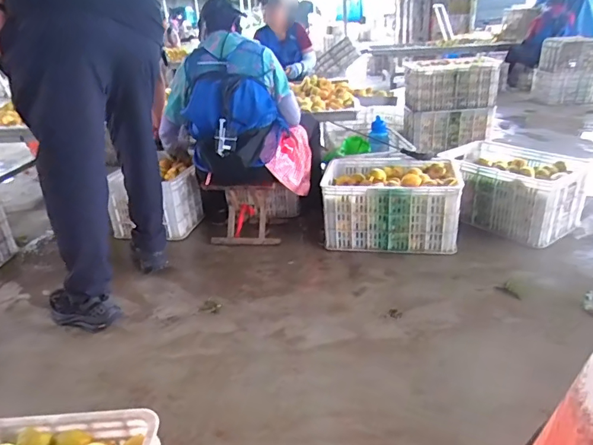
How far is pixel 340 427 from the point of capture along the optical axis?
104.8 centimetres

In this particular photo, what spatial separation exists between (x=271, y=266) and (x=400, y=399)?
3.337 feet

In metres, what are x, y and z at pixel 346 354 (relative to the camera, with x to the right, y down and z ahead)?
(0.140, 0.369, 1.266)

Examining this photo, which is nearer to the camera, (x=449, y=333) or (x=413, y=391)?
(x=413, y=391)

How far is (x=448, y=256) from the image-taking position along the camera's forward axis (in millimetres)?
1711

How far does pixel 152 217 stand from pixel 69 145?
1.340 feet

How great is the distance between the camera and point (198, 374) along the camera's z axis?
1.214 metres

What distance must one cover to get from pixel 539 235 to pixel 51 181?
180.8cm

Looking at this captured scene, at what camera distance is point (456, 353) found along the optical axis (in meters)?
1.304

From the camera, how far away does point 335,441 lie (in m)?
1.021

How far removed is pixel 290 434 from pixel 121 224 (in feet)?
3.895

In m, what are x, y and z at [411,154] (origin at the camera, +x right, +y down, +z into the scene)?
(0.482, -0.285, 1.903)

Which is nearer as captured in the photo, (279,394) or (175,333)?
(279,394)

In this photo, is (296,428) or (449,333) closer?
(296,428)

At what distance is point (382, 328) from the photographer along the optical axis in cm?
138.1

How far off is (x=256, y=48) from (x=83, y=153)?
761 millimetres

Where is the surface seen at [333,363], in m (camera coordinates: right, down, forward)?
(0.100, 0.379, 1.219)

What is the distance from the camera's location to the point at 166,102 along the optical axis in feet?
5.631

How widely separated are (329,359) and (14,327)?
1.074 metres

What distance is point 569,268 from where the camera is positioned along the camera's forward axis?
1.603 m

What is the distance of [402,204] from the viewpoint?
5.338 feet

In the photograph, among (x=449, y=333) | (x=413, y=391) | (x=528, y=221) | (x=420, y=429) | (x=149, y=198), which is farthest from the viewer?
(x=149, y=198)

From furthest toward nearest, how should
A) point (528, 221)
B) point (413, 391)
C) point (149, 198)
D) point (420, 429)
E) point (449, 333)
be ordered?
point (149, 198)
point (528, 221)
point (449, 333)
point (413, 391)
point (420, 429)
